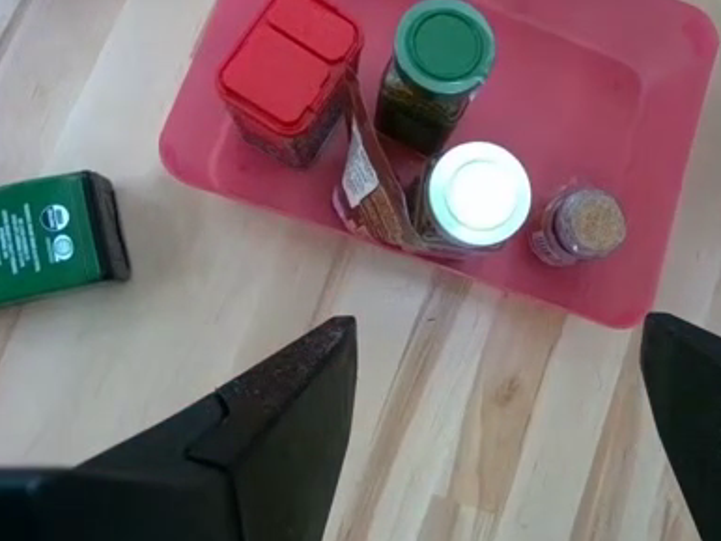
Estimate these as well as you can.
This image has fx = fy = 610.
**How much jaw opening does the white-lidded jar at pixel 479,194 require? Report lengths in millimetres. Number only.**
45

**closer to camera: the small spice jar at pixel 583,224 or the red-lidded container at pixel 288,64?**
red-lidded container

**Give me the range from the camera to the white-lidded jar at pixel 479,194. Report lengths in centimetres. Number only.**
25.5

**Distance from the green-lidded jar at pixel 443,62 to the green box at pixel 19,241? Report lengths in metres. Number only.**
0.222

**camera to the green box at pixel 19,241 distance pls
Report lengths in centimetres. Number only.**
29.1

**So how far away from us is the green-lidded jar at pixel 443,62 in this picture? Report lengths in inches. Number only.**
10.2

